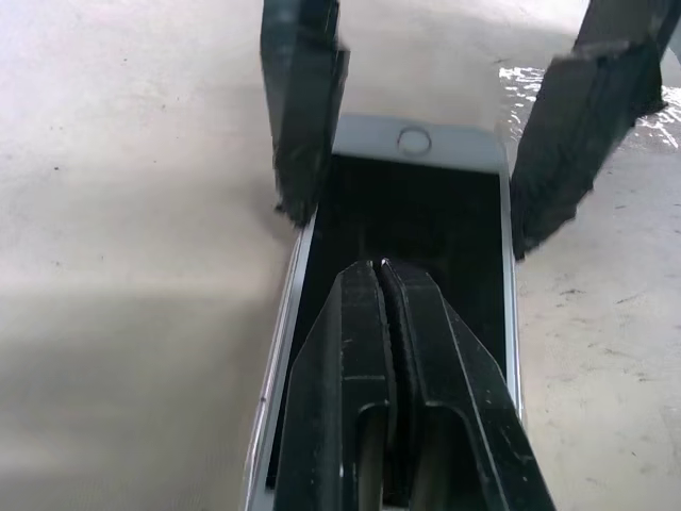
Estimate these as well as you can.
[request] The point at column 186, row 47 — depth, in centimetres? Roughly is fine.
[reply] 17
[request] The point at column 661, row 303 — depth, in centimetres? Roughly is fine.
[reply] 12
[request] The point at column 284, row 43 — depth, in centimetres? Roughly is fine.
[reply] 9
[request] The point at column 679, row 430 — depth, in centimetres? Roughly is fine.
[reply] 10
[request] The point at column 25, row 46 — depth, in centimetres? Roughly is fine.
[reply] 16
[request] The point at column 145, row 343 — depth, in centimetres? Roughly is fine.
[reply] 10
